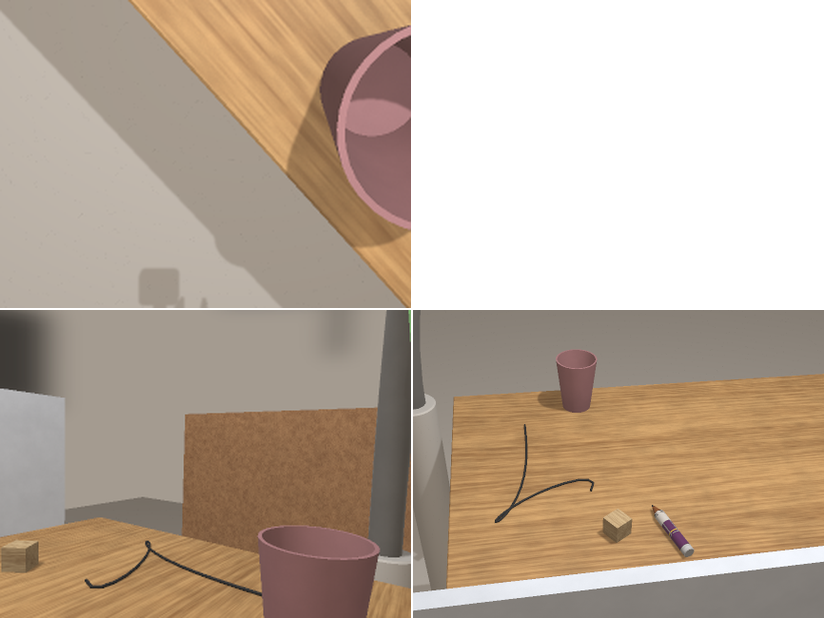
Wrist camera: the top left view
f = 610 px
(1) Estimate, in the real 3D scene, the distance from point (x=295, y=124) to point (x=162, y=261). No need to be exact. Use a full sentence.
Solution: Taking depth into account, point (x=295, y=124) and point (x=162, y=261) are 3 feet apart.
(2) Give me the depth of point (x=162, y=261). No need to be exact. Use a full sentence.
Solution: Measured from the camera, point (x=162, y=261) is 4 feet away.
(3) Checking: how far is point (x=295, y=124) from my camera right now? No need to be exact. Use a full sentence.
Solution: The photo places point (x=295, y=124) at a depth of 1 foot.
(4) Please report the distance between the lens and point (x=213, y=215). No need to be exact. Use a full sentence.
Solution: As far as I can tell, point (x=213, y=215) is 4 feet from the camera.
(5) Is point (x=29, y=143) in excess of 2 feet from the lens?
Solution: Yes.
